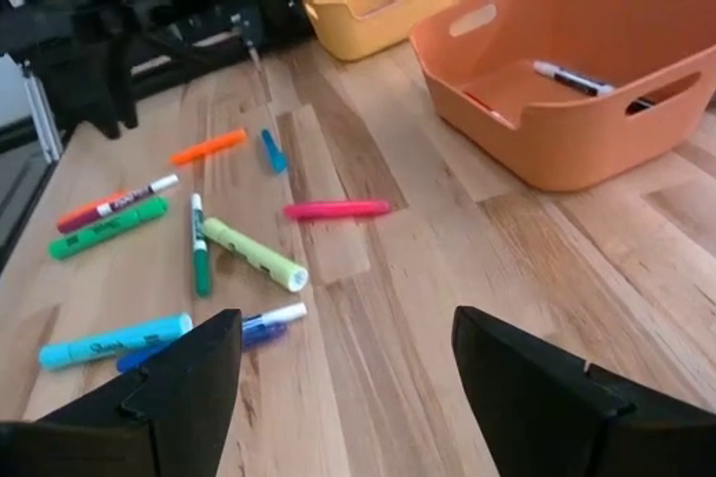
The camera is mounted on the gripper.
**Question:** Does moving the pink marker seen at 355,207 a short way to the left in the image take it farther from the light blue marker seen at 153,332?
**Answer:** no

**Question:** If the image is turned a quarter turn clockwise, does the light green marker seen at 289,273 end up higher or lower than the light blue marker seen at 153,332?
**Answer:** lower

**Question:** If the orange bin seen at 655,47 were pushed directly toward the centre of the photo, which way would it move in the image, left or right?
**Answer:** left

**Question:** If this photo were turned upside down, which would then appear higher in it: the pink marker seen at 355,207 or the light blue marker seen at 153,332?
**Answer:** the light blue marker

